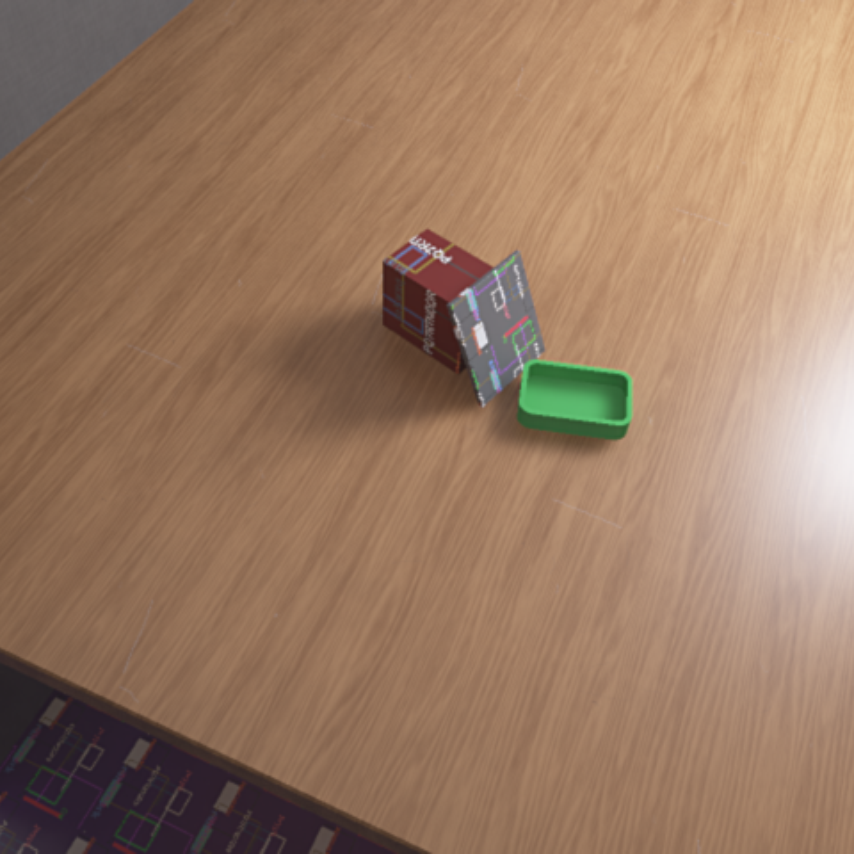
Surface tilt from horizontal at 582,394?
0°
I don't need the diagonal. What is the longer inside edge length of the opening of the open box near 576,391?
8.1 cm
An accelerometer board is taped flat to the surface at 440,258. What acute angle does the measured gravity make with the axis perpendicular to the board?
0°
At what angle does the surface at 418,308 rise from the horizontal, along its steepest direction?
90°
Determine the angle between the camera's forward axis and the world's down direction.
39°
